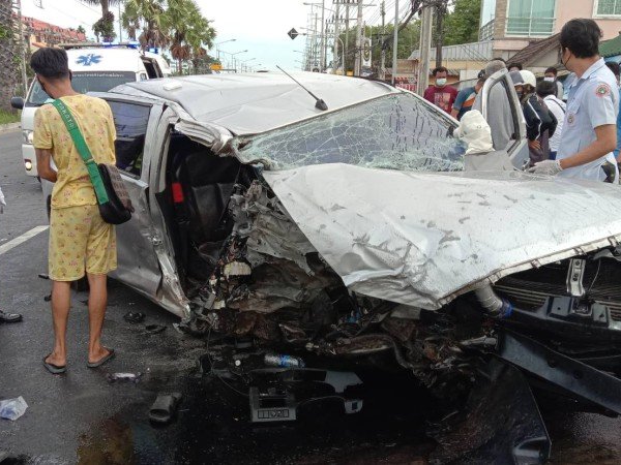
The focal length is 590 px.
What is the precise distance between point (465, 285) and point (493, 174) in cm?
135

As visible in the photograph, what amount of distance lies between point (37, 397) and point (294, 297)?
1.75 m

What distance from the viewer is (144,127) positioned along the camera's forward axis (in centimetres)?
402

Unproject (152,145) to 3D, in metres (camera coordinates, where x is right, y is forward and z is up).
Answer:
(-1.03, 3.79, 0.57)

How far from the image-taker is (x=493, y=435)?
2553mm

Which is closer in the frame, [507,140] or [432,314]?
[432,314]

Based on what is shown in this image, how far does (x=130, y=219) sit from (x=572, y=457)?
3011 millimetres

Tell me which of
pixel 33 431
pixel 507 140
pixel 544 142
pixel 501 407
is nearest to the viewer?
pixel 501 407

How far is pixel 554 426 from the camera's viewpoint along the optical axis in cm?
320

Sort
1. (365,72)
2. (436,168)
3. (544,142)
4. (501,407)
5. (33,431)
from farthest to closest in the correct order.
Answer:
(365,72) → (544,142) → (436,168) → (33,431) → (501,407)

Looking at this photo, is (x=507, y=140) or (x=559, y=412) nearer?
(x=559, y=412)

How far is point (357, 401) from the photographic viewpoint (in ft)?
10.5

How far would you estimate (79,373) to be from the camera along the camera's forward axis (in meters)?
3.74

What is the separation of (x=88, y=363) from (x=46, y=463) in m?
1.08

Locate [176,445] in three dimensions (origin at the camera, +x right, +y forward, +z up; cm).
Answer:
(-68, 297, -109)

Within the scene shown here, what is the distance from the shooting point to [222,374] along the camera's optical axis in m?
3.39

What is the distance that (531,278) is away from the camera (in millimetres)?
2646

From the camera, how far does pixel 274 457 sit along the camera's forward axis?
288 centimetres

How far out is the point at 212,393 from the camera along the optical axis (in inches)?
138

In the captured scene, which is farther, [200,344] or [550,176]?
[200,344]

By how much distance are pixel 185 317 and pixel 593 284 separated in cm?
216

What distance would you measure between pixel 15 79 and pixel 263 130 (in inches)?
915

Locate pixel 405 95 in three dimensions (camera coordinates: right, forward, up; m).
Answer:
(0.72, 4.52, 1.05)
